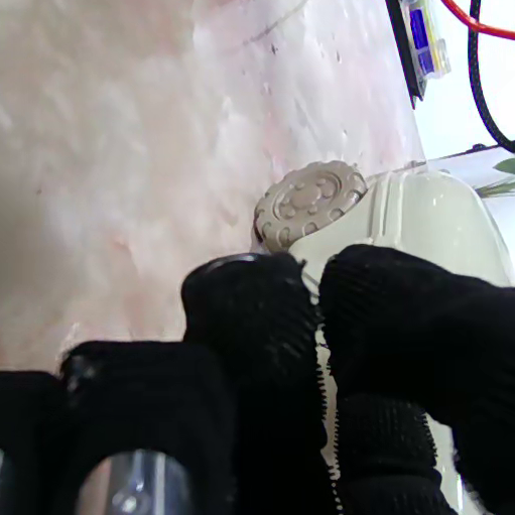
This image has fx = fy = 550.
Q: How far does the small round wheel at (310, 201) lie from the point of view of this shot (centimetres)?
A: 26.4 centimetres
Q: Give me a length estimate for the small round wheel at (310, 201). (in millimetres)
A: 61 millimetres
